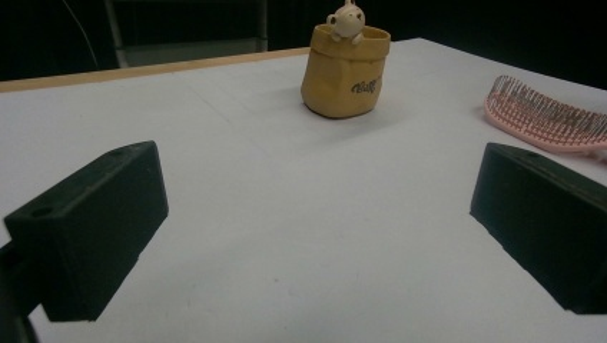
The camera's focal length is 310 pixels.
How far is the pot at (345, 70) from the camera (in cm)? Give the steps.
Physical span ~ 7.3 cm
Edges: (310, 52), (382, 68)
Apparent span = sqrt((382 - 310)**2 + (68 - 52)**2) = 74 px
Depth = focal length * physical span / apparent span = 310 * 7.3 / 74 = 30.6 cm
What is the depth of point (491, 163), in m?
0.08
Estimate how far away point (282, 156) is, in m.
0.25
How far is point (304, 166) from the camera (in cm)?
24.3
